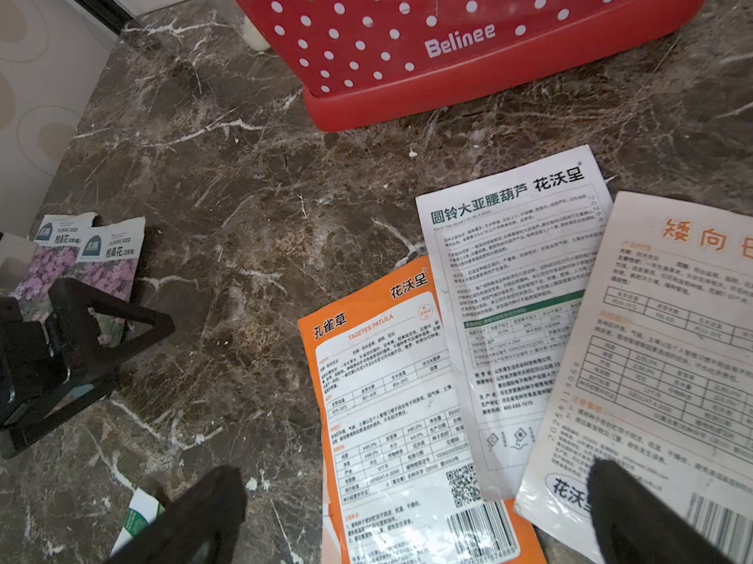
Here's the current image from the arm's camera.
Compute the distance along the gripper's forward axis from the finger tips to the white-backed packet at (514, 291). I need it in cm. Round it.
approximately 13 centimeters

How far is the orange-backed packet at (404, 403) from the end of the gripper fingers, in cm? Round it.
approximately 12 centimeters

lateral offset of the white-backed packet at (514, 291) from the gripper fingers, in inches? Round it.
2 inches right

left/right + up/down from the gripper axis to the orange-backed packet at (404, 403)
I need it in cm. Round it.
1 centimeter left / 7 centimeters down

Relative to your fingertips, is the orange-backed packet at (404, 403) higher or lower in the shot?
higher

